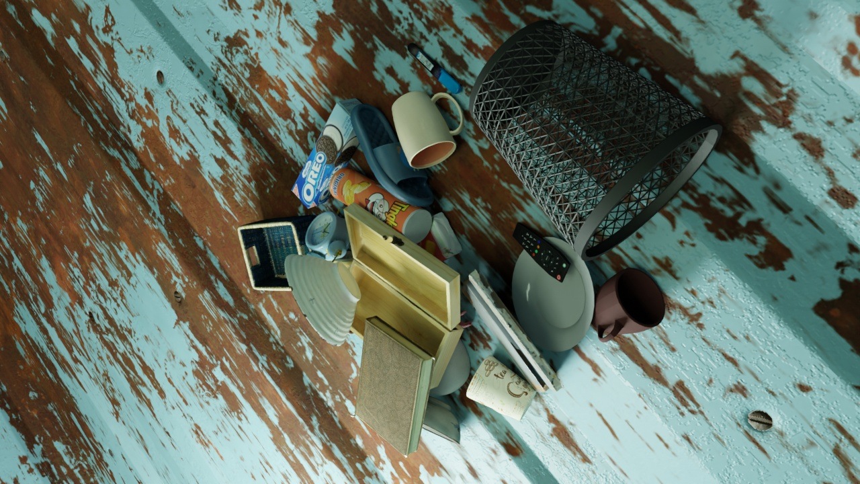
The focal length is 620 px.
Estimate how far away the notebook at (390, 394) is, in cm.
107.2
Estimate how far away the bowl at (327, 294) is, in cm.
104.5
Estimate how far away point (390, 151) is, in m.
0.997
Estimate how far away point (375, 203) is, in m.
1.046
